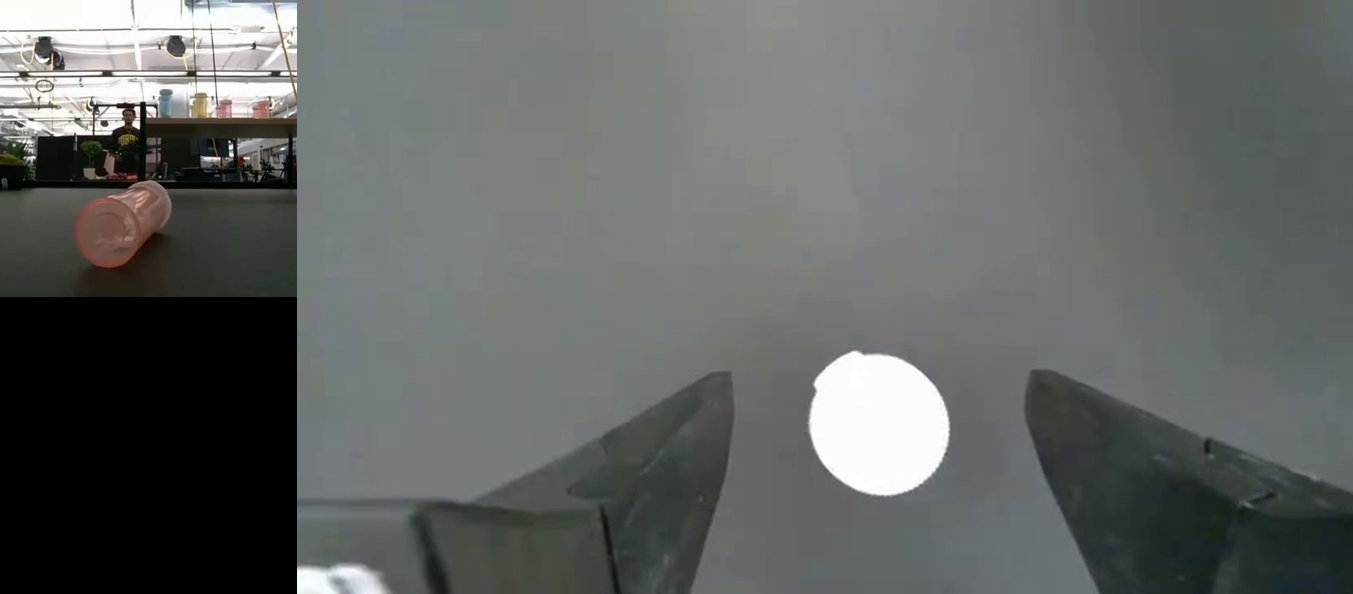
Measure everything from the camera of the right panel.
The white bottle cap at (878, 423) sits 0.7 centimeters from the gripper's fingertips.
